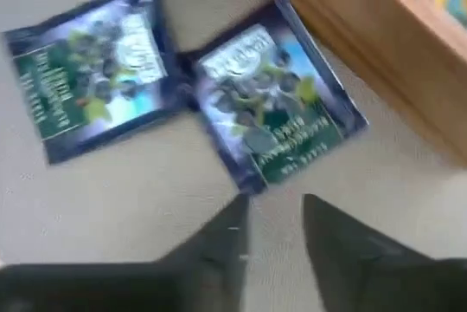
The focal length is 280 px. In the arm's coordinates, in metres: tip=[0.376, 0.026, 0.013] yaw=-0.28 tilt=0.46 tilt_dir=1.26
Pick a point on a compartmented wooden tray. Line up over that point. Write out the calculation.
Compartmented wooden tray: pixel (450, 87)
Where the gripper would land: (275, 201)
Error right in the picture: about 0.061 m
Error up in the picture: about 0.042 m
Picture right, in the arm's axes = (cos(yaw), sin(yaw)) = (cos(-0.28), sin(-0.28)) = (0.961, -0.276)
Picture up, in the arm's axes = (-sin(yaw), cos(yaw)) = (0.276, 0.961)
Move = error right * picture right + error up * picture up = 0.061 * (0.961, -0.276) + 0.042 * (0.276, 0.961) = (0.070, 0.024) m
Target = tip + move = (0.376, 0.026) + (0.070, 0.024) = (0.446, 0.050) m
Distance to move = sqrt(0.070^2 + 0.024^2) = 0.074 m
Lined up already (within 0.02 m)? 0.074 >= 0.02, so no
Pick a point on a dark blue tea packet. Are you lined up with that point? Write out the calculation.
Dark blue tea packet: pixel (96, 65)
Where the gripper would land: (275, 201)
Error right in the picture: about -0.084 m
Error up in the picture: about 0.064 m
Picture right, in the arm's axes = (cos(yaw), sin(yaw)) = (cos(-0.28), sin(-0.28)) = (0.961, -0.276)
Picture up, in the arm's axes = (-sin(yaw), cos(yaw)) = (0.276, 0.961)
Move = error right * picture right + error up * picture up = -0.084 * (0.961, -0.276) + 0.064 * (0.276, 0.961) = (-0.063, 0.085) m
Target = tip + move = (0.376, 0.026) + (-0.063, 0.085) = (0.313, 0.111) m
Distance to move = sqrt((-0.063)^2 + 0.085^2) = 0.106 m
Lined up (within 0.02 m)? 0.106 >= 0.02, so no
